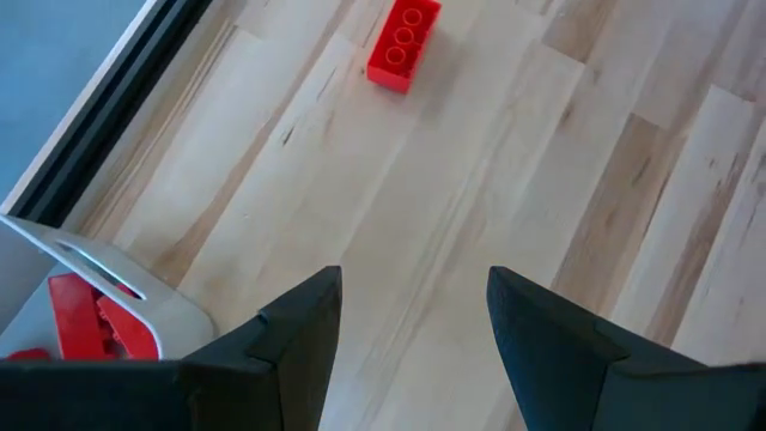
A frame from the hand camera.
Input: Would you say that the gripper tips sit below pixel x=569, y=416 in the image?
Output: no
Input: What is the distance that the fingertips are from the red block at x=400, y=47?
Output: 212 millimetres
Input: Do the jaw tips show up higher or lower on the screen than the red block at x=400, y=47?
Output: lower
